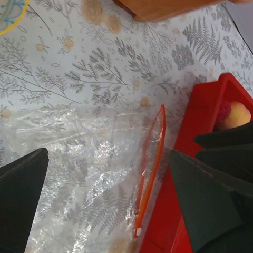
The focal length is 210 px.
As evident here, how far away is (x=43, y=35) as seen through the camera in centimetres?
26.6

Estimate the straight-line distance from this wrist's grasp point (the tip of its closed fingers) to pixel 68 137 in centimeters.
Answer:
17.1

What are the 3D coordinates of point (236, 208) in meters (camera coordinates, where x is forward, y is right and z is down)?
(0.073, 0.037, 0.028)

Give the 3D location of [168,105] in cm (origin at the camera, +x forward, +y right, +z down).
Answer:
(43.3, 8.5, -4.3)

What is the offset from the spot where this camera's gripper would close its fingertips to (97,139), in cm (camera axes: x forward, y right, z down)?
(18.6, -3.4, 0.3)

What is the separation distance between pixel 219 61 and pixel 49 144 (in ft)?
1.52

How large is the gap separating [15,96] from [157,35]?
277 mm

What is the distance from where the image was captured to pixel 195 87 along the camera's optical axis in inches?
18.47

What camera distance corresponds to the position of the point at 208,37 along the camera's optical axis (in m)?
0.50

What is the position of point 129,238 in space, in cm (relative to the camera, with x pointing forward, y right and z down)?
(40.1, 0.5, 21.9)

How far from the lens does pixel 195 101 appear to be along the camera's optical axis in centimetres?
45.5

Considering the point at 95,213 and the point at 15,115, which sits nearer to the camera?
the point at 15,115

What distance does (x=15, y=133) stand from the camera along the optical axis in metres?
0.26

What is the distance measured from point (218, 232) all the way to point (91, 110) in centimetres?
26.4

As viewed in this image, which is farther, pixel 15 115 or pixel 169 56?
pixel 169 56

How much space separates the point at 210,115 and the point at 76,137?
25.8cm

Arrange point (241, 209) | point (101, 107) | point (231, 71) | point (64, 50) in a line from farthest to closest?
point (231, 71), point (101, 107), point (64, 50), point (241, 209)

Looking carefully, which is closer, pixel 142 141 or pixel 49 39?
pixel 49 39

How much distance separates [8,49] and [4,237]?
23.1 cm

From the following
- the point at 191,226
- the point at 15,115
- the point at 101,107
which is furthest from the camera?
the point at 101,107

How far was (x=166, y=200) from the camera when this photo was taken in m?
0.41

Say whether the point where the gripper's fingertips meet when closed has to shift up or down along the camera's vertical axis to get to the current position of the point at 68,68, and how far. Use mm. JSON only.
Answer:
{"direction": "up", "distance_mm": 103}

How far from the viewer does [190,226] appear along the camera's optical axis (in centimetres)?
11.3

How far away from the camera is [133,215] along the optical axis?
40.1 cm

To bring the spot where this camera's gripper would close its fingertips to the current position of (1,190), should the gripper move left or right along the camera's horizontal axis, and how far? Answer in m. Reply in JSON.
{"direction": "left", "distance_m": 0.039}

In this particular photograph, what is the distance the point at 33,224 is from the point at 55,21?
28.5 centimetres

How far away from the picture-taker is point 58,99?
0.29 m
